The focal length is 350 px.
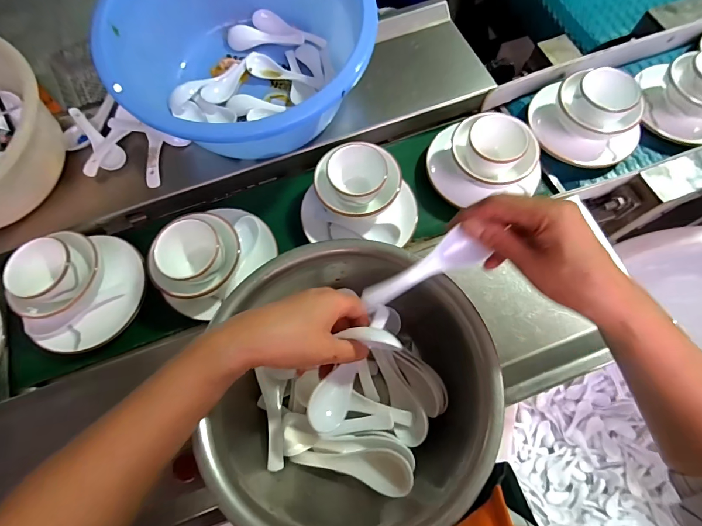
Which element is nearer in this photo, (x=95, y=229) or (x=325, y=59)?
(x=95, y=229)

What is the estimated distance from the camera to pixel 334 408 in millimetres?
296

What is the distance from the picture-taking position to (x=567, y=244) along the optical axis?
23.4 cm

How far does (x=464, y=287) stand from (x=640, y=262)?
1.522ft

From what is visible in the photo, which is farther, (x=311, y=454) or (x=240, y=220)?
(x=240, y=220)

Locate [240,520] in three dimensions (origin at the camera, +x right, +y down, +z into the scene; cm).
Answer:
(-7.7, 18.0, 24.6)

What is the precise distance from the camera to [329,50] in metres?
0.526

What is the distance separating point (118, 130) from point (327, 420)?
0.498 m

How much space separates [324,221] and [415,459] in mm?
301

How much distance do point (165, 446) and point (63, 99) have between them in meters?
1.242

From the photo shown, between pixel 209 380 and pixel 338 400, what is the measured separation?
0.373ft

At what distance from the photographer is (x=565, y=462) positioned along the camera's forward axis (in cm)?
103.8

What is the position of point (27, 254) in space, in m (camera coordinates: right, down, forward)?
(-0.388, -0.010, 0.423)

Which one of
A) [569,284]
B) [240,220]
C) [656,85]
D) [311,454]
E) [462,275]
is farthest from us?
[656,85]

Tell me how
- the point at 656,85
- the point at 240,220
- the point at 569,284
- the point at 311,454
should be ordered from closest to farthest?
the point at 569,284, the point at 311,454, the point at 240,220, the point at 656,85

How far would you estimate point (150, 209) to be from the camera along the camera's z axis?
1.638 feet

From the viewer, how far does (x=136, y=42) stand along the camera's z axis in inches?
17.97

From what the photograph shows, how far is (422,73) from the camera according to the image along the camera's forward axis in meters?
0.545

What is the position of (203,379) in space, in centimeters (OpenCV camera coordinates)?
(-9.6, 7.6, 23.0)

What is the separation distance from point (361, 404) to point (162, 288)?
0.872 ft

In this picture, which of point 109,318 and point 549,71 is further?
point 549,71

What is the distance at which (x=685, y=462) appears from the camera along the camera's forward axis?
0.877 ft

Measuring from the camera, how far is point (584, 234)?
9.50 inches
